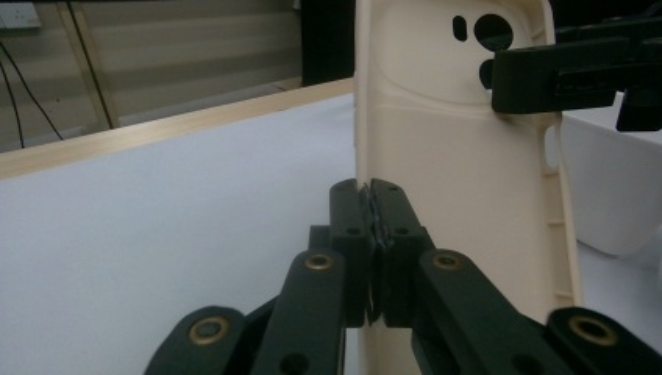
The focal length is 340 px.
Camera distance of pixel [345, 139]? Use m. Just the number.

0.386

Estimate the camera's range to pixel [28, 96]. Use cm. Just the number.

109.3

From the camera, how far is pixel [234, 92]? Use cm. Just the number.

163.3

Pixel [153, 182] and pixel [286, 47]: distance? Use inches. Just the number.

62.0

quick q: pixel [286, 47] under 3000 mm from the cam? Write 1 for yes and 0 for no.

1

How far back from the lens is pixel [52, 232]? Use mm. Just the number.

241

